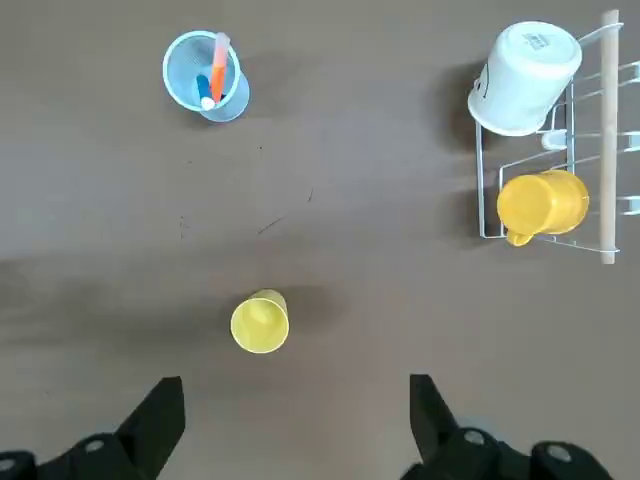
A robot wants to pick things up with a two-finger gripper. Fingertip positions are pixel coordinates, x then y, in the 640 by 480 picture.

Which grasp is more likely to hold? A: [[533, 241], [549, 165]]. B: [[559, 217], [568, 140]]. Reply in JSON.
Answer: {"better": "A", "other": "finger_hits_object"}

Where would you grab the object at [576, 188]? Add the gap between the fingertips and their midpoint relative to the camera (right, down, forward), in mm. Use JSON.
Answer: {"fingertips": [[543, 242], [551, 163]], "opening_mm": 87, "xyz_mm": [252, -42, 429]}

